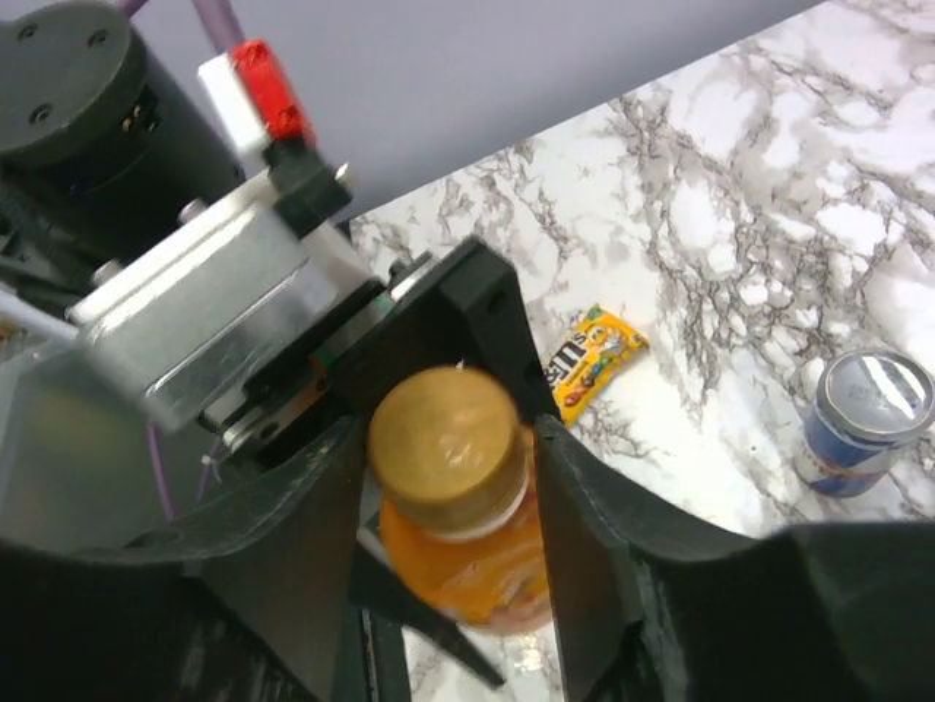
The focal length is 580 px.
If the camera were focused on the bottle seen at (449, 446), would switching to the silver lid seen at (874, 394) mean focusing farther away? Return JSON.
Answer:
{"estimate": "yes"}
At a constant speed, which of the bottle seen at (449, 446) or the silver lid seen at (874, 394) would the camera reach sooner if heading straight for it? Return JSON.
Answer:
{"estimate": "the bottle"}
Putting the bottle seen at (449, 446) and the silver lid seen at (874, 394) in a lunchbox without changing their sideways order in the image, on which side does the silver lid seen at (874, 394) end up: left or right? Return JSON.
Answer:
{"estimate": "right"}
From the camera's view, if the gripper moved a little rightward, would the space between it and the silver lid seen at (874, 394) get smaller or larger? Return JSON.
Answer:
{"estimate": "smaller"}
